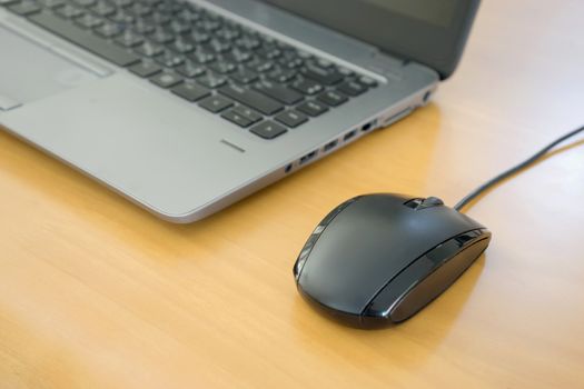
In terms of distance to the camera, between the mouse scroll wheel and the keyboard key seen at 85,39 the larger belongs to the keyboard key.
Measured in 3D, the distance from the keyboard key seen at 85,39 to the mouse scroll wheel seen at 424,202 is 29.0 cm.
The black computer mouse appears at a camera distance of 47.7 cm.
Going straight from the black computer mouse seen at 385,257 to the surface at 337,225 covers 3.4 cm.
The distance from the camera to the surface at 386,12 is 66.8 cm.
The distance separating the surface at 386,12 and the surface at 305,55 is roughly 6.2 cm.
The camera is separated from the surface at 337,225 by 49.7 cm.
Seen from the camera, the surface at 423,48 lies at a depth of 66.1 cm.
